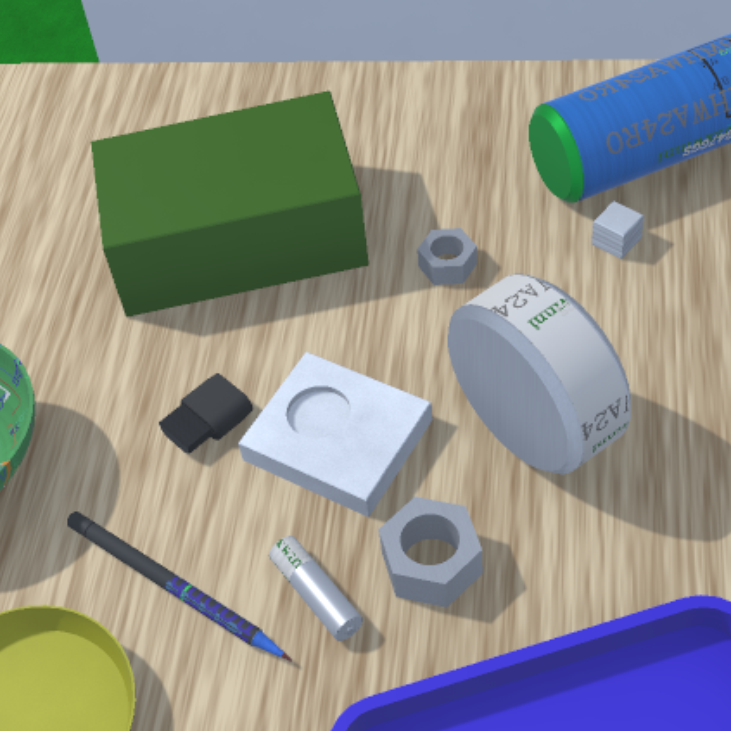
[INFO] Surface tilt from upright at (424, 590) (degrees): 0
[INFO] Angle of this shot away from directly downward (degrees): 39
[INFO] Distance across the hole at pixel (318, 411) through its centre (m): 0.030
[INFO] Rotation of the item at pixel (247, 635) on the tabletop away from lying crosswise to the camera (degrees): 35
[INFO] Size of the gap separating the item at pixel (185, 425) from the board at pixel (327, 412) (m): 0.009
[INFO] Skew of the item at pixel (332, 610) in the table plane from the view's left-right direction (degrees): 53
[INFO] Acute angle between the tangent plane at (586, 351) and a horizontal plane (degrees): 35
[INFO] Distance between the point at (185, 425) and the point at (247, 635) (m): 0.113
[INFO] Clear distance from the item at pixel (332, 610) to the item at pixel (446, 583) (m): 0.019
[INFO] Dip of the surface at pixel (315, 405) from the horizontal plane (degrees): 0
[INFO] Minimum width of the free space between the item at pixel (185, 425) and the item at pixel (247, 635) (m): 0.052
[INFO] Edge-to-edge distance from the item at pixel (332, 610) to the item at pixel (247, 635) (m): 0.019
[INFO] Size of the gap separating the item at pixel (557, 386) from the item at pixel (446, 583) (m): 0.040
